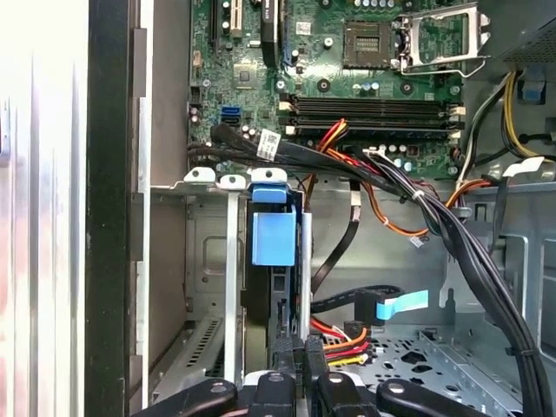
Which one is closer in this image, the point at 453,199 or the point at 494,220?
the point at 494,220

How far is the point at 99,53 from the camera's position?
0.152 meters

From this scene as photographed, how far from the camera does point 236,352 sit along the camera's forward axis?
6.92 inches

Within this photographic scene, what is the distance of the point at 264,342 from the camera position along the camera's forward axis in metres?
0.176

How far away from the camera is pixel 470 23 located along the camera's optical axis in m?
0.286

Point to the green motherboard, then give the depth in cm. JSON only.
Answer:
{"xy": [347, 78], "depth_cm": 30.8}

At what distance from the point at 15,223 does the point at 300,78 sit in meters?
0.303

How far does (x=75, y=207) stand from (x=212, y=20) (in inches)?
8.42

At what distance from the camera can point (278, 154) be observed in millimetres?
240

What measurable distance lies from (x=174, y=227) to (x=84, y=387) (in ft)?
0.472

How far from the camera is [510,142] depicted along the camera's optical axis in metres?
0.284

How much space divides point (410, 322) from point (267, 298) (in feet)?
0.698

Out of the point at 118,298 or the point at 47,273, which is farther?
the point at 47,273

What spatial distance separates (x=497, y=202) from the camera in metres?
0.238

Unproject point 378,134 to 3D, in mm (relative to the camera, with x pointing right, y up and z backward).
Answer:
(87, 66, -293)

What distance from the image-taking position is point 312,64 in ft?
1.011

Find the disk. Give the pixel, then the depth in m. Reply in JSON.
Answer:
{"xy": [275, 239], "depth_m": 0.171}

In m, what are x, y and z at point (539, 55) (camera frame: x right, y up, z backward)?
(0.205, 0.122, -0.266)

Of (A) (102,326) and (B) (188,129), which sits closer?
(A) (102,326)
